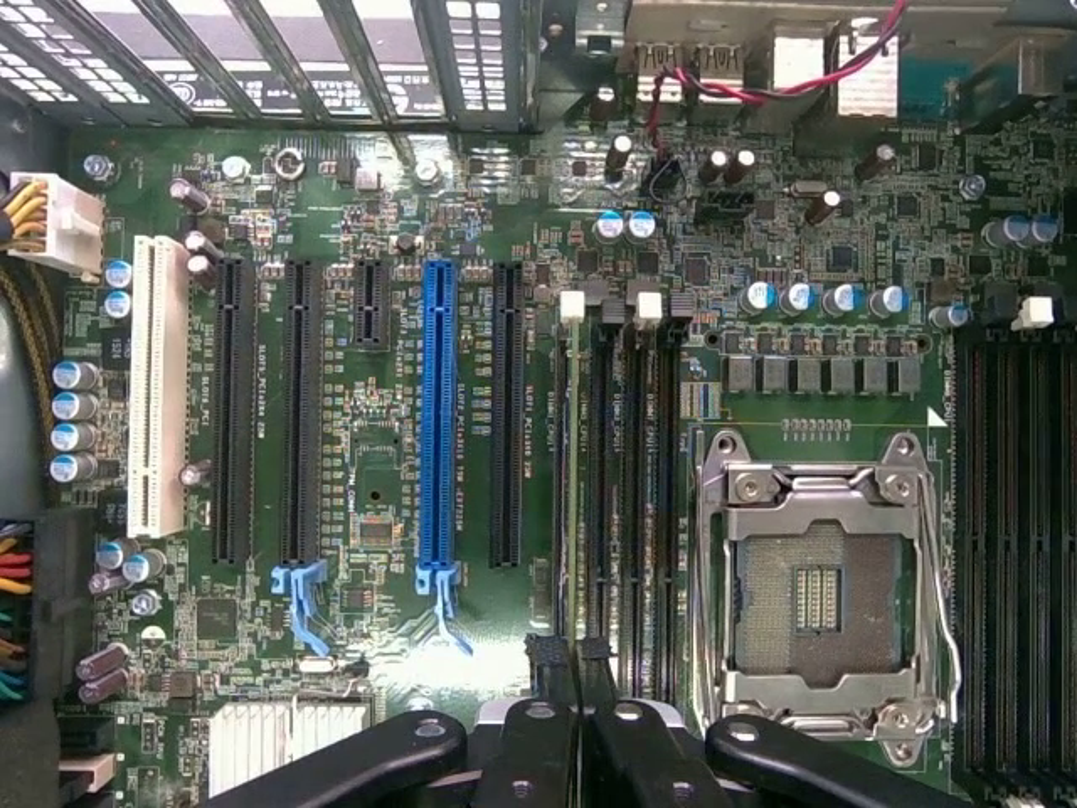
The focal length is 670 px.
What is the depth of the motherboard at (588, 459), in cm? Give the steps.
Real size ≈ 30.4 cm
Edge pixels: (56, 469), (1054, 452)
Size in pixels = √((1054 - 56)² + (469 - 452)²) = 998 px
Distance = focal length × real size / size in pixels = 670 × 30.4 / 998 = 20.4 cm
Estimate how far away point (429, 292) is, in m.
0.197
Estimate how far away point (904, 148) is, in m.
0.210
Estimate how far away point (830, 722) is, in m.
0.200
